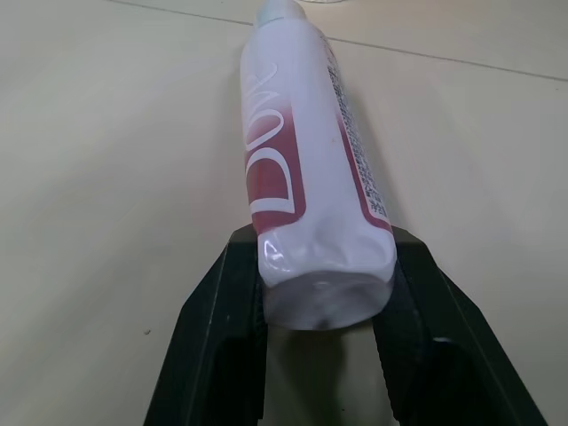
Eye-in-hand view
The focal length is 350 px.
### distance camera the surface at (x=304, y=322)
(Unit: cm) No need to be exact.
8 centimeters

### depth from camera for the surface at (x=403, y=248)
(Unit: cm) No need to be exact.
7 centimeters

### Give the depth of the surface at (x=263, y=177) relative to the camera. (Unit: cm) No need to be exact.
8 centimeters

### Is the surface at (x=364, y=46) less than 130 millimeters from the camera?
No

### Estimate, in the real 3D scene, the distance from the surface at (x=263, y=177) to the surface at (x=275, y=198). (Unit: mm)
8 millimeters

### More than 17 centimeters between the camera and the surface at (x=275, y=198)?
No

